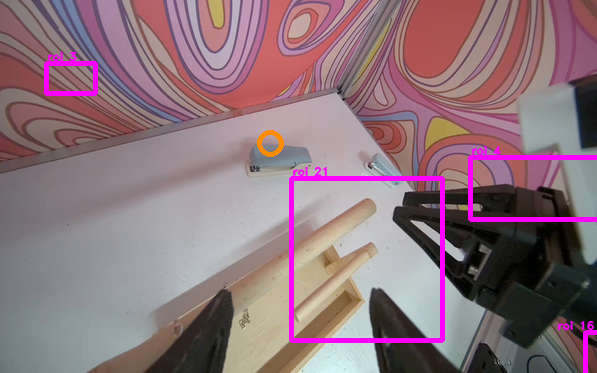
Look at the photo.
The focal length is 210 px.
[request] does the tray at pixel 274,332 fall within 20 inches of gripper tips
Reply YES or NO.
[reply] YES.
